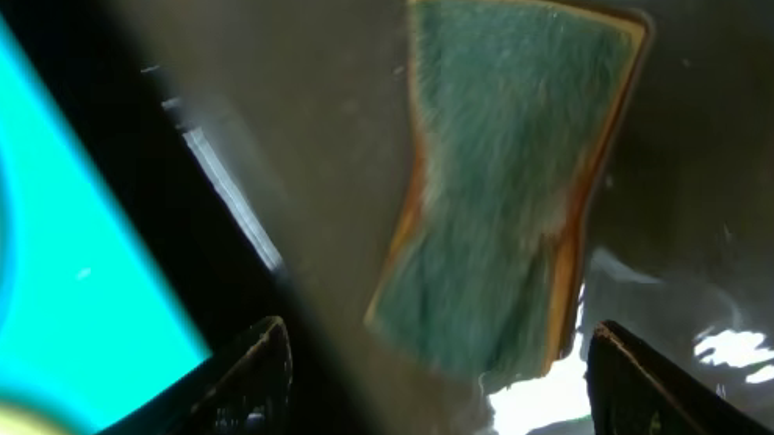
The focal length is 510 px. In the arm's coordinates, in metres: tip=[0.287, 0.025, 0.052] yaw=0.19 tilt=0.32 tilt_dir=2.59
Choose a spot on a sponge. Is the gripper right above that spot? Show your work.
Sponge: pixel (512, 226)
Spot straight below the gripper: (469, 272)
Error right in the picture ≈ 0.011 m
Error up in the picture ≈ 0.013 m
Picture right, in the arm's axes = (cos(yaw), sin(yaw)) = (cos(0.19), sin(0.19)) = (0.982, 0.189)
Picture up, in the arm's axes = (-sin(yaw), cos(yaw)) = (-0.189, 0.982)
Move = error right × picture right + error up × picture up = 0.011 × (0.982, 0.189) + 0.013 × (-0.189, 0.982) = (0.008, 0.015) m
Target = tip + move = (0.287, 0.025) + (0.008, 0.015) = (0.295, 0.040) m
Distance to move = √(0.008² + 0.015²) = 0.017 m
Lined up (within 0.02 m)? 0.017 < 0.02, so yes
